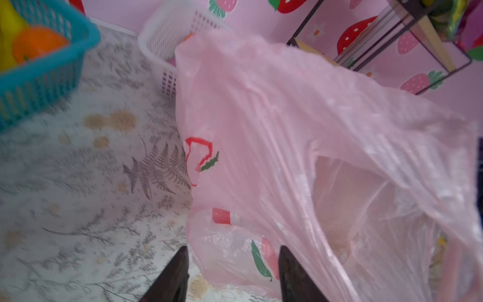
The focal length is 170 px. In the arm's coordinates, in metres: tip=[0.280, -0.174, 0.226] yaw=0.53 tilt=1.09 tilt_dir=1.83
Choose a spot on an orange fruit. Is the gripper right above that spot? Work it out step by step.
Orange fruit: pixel (37, 41)
Spot straight below the gripper: (166, 267)
Gap right in the picture ~ -0.228 m
Gap up in the picture ~ 0.239 m
Picture right, in the arm's axes = (cos(yaw), sin(yaw)) = (cos(0.53), sin(0.53)) = (0.863, 0.506)
Picture up, in the arm's axes = (-sin(yaw), cos(yaw)) = (-0.506, 0.863)
Move = gap right * picture right + gap up * picture up = -0.228 * (0.863, 0.506) + 0.239 * (-0.506, 0.863) = (-0.318, 0.091) m
New position = tip + move = (0.280, -0.174) + (-0.318, 0.091) = (-0.038, -0.083) m
Length of the move = sqrt((-0.318)**2 + 0.091**2) = 0.331 m
Lined up (within 0.02 m)? 0.331 >= 0.02, so no
